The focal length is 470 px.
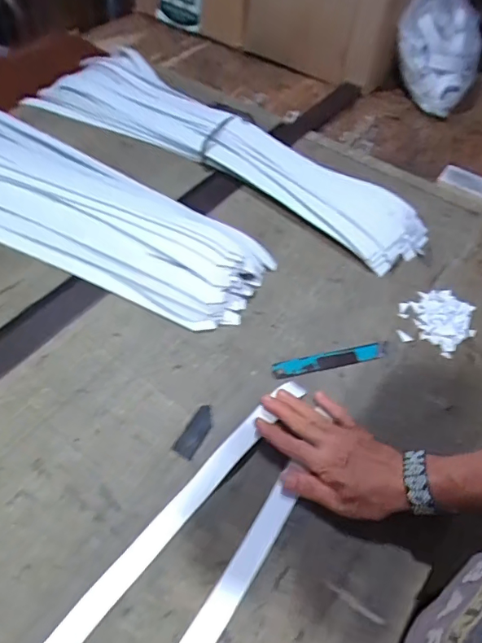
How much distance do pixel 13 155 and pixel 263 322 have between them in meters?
0.502

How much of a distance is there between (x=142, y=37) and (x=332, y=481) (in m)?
1.154

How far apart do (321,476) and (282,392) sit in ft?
0.344

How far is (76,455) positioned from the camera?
52.1 cm

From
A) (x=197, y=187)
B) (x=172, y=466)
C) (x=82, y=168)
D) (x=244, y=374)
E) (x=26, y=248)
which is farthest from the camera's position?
(x=197, y=187)

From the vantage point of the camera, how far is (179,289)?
2.052 feet

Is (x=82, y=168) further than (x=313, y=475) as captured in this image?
Yes

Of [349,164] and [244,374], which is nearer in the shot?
[244,374]

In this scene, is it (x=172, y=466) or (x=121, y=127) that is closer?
(x=172, y=466)

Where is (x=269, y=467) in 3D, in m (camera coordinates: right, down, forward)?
(0.032, 0.162, 0.521)

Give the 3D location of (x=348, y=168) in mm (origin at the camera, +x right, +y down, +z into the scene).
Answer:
(202, -287, 882)

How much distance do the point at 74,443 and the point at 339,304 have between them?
390 mm

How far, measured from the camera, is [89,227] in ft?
2.215

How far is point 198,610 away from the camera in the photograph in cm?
43.9

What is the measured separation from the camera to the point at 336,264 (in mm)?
717

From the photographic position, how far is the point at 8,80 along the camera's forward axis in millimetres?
925

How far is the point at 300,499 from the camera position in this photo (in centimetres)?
49.9

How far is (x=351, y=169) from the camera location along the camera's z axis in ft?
2.885

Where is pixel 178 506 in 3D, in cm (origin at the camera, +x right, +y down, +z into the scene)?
(-6.5, 19.5, 49.5)

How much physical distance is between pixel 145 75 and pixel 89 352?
0.677m

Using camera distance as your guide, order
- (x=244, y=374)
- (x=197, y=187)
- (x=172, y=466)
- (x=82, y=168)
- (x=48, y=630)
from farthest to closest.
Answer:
(x=197, y=187) → (x=82, y=168) → (x=244, y=374) → (x=172, y=466) → (x=48, y=630)

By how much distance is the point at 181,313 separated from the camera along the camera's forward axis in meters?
0.631

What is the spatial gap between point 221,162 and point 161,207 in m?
0.184
